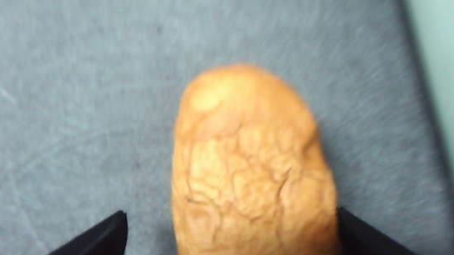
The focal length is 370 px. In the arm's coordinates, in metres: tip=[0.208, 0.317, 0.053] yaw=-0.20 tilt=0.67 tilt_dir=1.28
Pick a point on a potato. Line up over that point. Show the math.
Potato: pixel (249, 201)
Where the gripper would land: (233, 222)
Gap right in the image ≈ 0.001 m
Gap up in the image ≈ 0.004 m
Image right, in the arm's axes = (cos(yaw), sin(yaw)) = (cos(-0.20), sin(-0.20)) = (0.980, -0.199)
Image up, in the arm's axes = (-sin(yaw), cos(yaw)) = (0.199, 0.980)
Move = gap right * image right + gap up * image up = 0.001 * (0.980, -0.199) + 0.004 * (0.199, 0.980) = (0.002, 0.004) m
Goal = tip + move = (0.208, 0.317) + (0.002, 0.004) = (0.210, 0.321) m
Length of the move = sqrt(0.002^2 + 0.004^2) = 0.004 m
Lined up already (within 0.02 m)? 0.004 < 0.02, so yes
